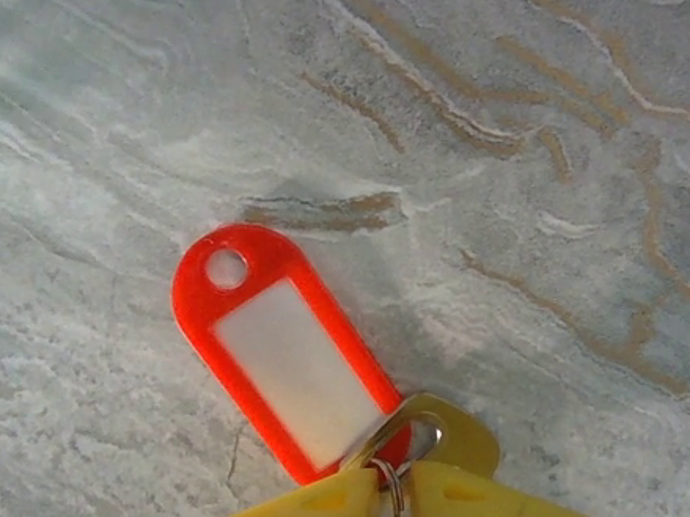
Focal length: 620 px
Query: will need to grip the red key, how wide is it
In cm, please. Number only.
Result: 2.3
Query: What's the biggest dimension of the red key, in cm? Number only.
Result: 4.1
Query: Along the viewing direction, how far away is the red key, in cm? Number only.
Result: 9.7
